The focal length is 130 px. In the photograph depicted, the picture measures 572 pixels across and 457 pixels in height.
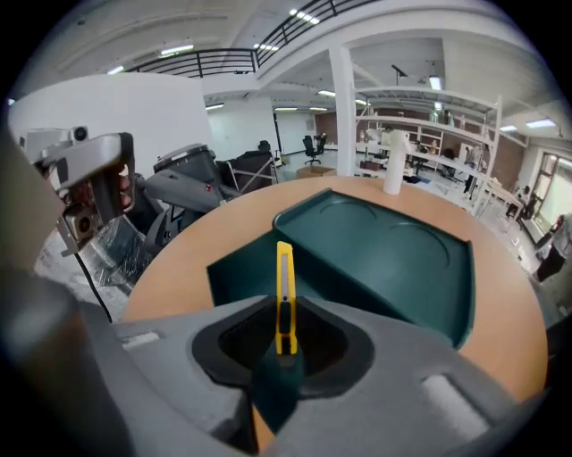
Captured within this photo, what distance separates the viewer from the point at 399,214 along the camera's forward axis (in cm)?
16.0

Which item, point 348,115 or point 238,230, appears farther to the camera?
point 348,115

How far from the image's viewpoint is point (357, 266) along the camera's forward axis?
0.405ft

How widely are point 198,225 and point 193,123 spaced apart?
71.14 inches

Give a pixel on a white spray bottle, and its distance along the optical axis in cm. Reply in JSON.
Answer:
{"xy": [393, 164], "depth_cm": 31.6}

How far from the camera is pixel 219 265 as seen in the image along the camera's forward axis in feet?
0.551

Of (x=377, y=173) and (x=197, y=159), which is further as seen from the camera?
(x=377, y=173)

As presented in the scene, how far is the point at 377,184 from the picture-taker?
17.63 inches

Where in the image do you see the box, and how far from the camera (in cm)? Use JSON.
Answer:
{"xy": [384, 250], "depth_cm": 12.9}

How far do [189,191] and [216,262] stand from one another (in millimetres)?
492

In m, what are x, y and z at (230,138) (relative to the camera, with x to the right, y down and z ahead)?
(-1.782, -2.798, 3.571)

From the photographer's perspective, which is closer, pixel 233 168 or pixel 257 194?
pixel 257 194

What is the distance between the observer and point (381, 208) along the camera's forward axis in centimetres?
18.1

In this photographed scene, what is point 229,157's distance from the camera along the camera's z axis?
382.4cm

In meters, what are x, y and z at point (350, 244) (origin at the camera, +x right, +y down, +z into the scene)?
(0.073, 0.018, 0.147)

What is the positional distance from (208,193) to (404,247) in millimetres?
744

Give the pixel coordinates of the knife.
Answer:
(284, 287)

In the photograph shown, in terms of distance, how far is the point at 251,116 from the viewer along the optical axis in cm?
356.8

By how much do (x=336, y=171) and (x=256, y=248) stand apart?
2.405 m

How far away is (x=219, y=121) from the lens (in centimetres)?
314.9
